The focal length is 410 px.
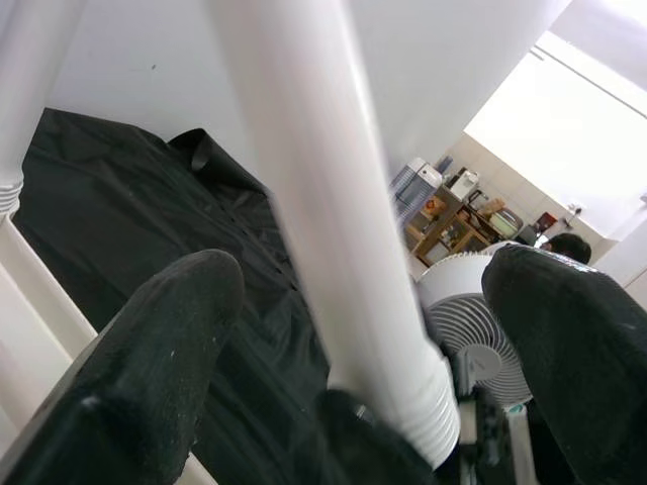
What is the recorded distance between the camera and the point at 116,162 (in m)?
0.50

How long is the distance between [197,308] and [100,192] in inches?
16.39

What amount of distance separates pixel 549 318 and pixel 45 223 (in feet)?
1.29

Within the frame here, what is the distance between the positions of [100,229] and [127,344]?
0.38 metres

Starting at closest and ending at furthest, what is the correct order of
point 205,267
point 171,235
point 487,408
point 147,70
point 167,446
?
point 167,446, point 205,267, point 487,408, point 171,235, point 147,70

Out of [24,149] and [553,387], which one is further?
[24,149]

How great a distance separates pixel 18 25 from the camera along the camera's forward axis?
23.9 cm

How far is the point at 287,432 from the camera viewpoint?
341 millimetres

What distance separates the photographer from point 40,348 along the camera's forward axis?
256mm

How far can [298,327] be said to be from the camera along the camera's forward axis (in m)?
0.47

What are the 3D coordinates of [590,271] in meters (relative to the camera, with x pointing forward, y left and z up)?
(0.076, -0.050, -0.005)

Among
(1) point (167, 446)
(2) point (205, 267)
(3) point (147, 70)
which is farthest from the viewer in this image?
(3) point (147, 70)

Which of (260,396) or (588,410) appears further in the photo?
(260,396)

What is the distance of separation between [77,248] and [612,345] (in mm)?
389

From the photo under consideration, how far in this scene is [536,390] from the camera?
0.08m

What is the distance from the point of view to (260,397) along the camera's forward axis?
352 millimetres

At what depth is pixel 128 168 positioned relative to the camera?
50.2cm

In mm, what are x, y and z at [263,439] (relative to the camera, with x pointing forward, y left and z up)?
(320, 51, -153)

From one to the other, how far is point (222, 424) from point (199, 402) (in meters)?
0.26

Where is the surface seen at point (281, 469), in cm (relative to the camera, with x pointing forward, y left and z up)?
(30.9, 3.6, -17.2)

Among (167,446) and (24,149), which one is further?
(24,149)

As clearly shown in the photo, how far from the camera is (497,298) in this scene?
0.10 metres
